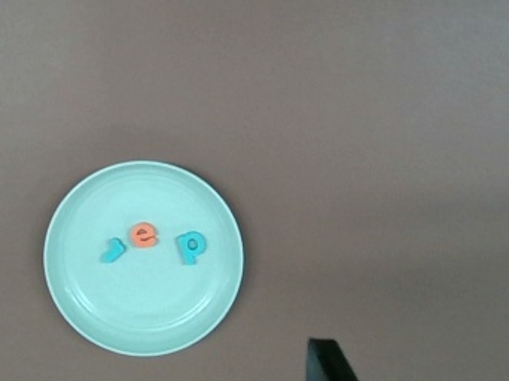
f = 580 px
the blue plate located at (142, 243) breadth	20 cm
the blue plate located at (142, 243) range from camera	59 cm
